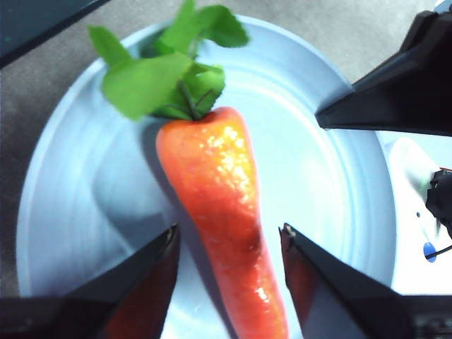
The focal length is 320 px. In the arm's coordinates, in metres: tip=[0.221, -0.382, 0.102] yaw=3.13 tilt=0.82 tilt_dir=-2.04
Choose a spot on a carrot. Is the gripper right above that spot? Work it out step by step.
Carrot: pixel (222, 205)
Where the gripper would land: (210, 242)
Gap right in the picture ~ 0.001 m
Gap up in the picture ~ 0.015 m
Picture right, in the arm's axes = (cos(yaw), sin(yaw)) = (cos(3.13), sin(3.13)) = (-1.000, 0.012)
Picture up, in the arm's axes = (-sin(yaw), cos(yaw)) = (-0.012, -1.000)
Move = gap right * picture right + gap up * picture up = 0.001 * (-1.000, 0.012) + 0.015 * (-0.012, -1.000) = (-0.001, -0.015) m
Goal = tip + move = (0.221, -0.382) + (-0.001, -0.015) = (0.220, -0.397) m
Distance to move = sqrt((-0.001)**2 + (-0.015)**2) = 0.015 m
Lined up (within 0.02 m)? 0.015 < 0.02, so yes
